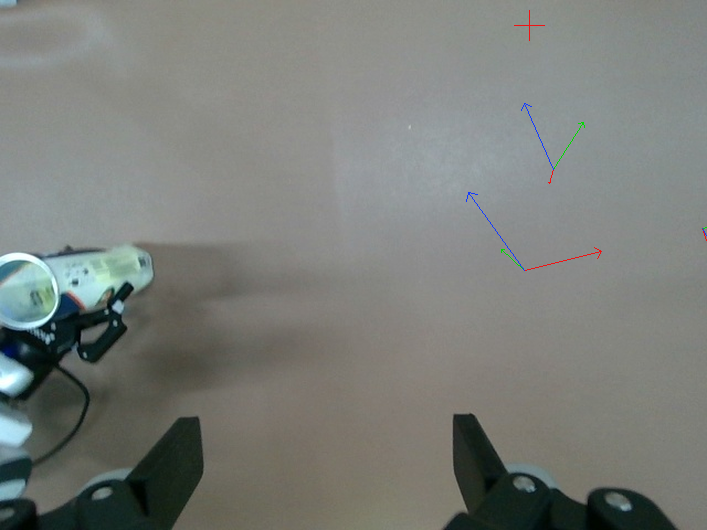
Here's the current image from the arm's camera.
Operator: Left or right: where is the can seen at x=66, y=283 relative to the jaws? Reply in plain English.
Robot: The answer is left.
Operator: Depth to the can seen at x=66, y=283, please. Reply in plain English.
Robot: About 43.6 centimeters from the camera.
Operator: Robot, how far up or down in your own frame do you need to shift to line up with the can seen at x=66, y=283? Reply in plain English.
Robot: Just 1.1 centimeters up.
